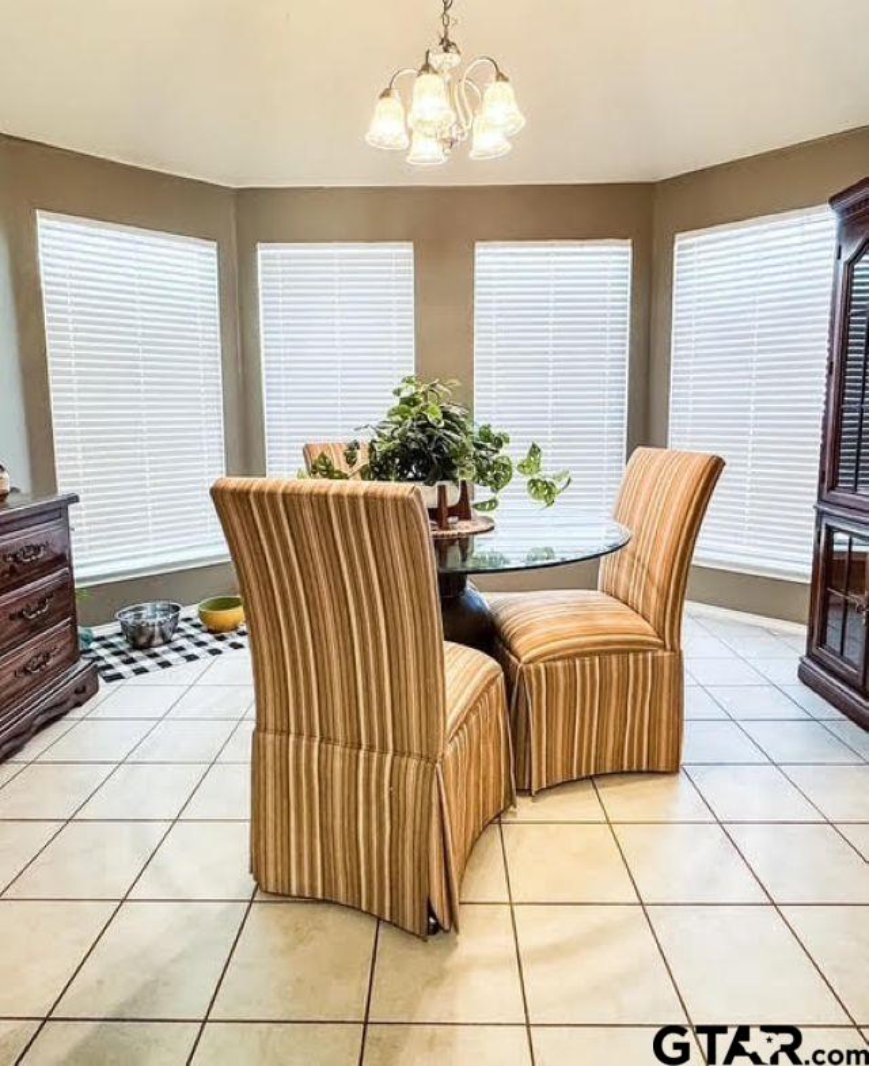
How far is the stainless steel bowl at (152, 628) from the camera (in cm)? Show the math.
Endpoints: (117, 619), (179, 619)
True span ≈ 31.0 cm
Apparent span = 179 − 117 = 62 px
Focal length ≈ 720 px
Depth = focal length × true span / apparent span = 720 × 31.0 / 62 = 360.0 cm
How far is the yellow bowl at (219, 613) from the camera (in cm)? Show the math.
Endpoints: (198, 615), (244, 615)
True span ≈ 24.9 cm
Apparent span = 244 − 198 = 46 px
Depth = focal length × true span / apparent span = 720 × 24.9 / 46 = 389.7 cm
